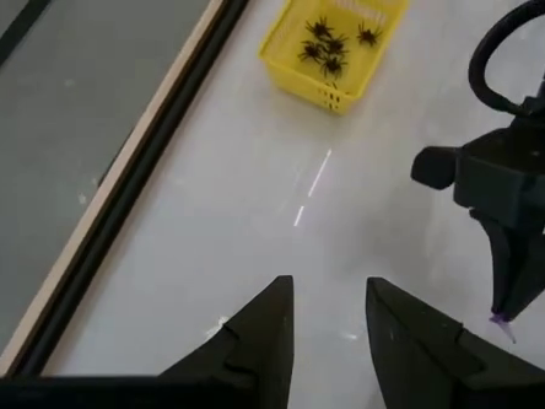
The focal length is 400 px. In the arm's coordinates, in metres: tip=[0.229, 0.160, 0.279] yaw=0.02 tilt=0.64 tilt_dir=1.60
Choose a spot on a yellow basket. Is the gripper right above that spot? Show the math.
Yellow basket: pixel (333, 49)
Where the gripper would land: (310, 330)
Error right in the image ≈ 0.031 m
Error up in the image ≈ 0.310 m
Image right, in the arm's axes = (cos(yaw), sin(yaw)) = (cos(0.02), sin(0.02)) = (1.000, 0.020)
Image up, in the arm's axes = (-sin(yaw), cos(yaw)) = (-0.020, 1.000)
Move = error right × image right + error up × image up = 0.031 × (1.000, 0.020) + 0.310 × (-0.020, 1.000) = (0.025, 0.311) m
Target = tip + move = (0.229, 0.160) + (0.025, 0.311) = (0.254, 0.471) m
Distance to move = √(0.025² + 0.311²) = 0.312 m
Lined up (within 0.02 m)? 0.312 ≥ 0.02, so no
